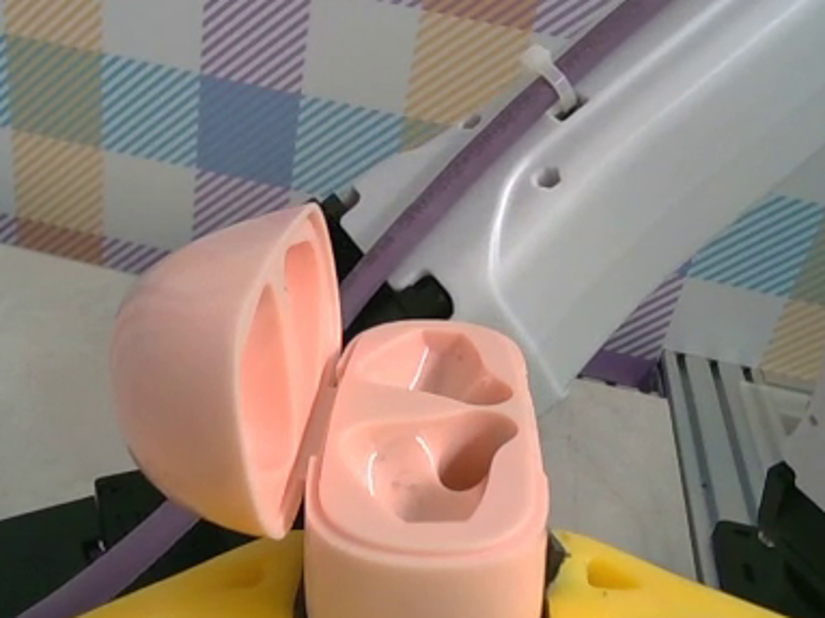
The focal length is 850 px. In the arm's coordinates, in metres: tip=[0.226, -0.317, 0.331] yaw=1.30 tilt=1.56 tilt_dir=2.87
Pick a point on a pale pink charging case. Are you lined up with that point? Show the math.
Pale pink charging case: at (421, 573)
Where the gripper would land if lowered vertically: (425, 585)
Offset right in the image ≈ -0.004 m
Offset up in the image ≈ -0.020 m
Image right, in the arm's axes = (cos(yaw), sin(yaw)) = (cos(1.30), sin(1.30)) = (0.267, 0.964)
Image up, in the arm's axes = (-sin(yaw), cos(yaw)) = (-0.964, 0.267)
Move = offset right × image right + offset up × image up = -0.004 × (0.267, 0.964) + (-0.020) × (-0.964, 0.267) = (0.018, -0.009) m
Goal = tip + move = (0.226, -0.317) + (0.018, -0.009) = (0.244, -0.326) m
Length of the move = √(0.018² + (-0.009)²) = 0.02012 m
Lined up (within 0.02 m)? 0.02012 ≥ 0.02, so no
